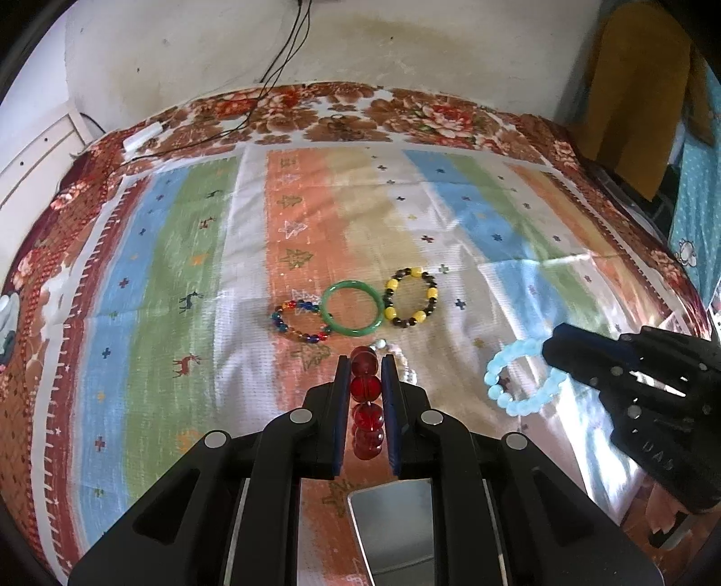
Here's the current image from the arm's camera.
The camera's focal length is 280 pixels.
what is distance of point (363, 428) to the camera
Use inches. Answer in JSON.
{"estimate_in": 4.4}
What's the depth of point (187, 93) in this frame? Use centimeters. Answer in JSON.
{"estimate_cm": 59.3}
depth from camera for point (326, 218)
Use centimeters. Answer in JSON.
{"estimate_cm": 41.2}
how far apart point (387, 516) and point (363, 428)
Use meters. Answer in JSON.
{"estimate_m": 0.093}
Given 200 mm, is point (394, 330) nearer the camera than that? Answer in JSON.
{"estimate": false}
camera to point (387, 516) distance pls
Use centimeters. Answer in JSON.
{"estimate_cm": 14.1}
